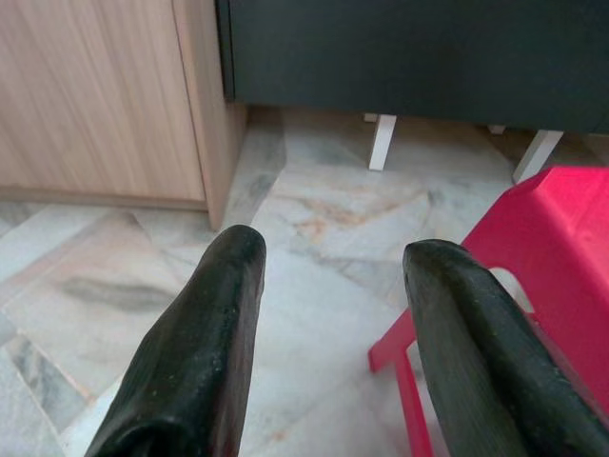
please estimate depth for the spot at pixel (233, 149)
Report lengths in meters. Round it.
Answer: Depth: 0.91 m.
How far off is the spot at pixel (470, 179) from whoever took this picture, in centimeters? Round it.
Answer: That's 102 cm.
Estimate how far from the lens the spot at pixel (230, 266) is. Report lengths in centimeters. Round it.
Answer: Its depth is about 8 cm.
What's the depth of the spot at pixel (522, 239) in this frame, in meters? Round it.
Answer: The camera is 0.32 m from the spot at pixel (522, 239).
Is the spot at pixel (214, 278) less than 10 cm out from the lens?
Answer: Yep.
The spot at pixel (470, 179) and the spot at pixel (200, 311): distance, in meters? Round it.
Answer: Straight line: 1.07 m.
